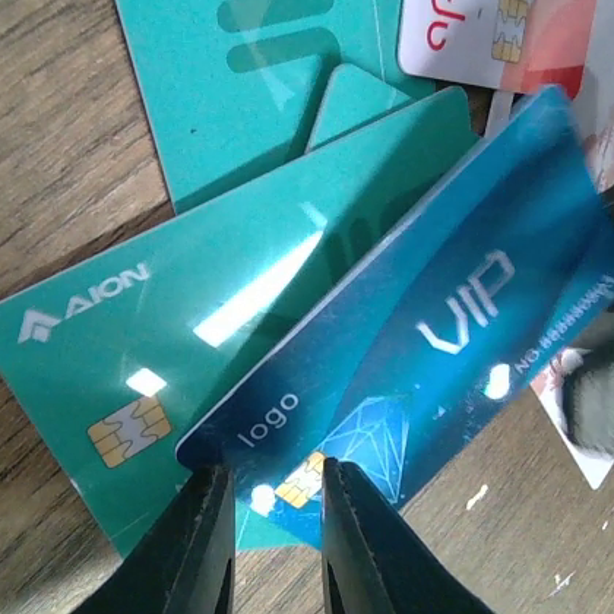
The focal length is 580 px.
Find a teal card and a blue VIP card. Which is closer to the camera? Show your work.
Teal card: pixel (241, 24), depth ≈ 7.9 cm
Blue VIP card: pixel (505, 260), depth ≈ 10.2 cm
Compare the depths: 7.9 < 10.2
Closer to the camera: teal card
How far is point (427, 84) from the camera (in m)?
0.101
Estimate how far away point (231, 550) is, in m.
0.096
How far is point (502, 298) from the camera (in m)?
0.105
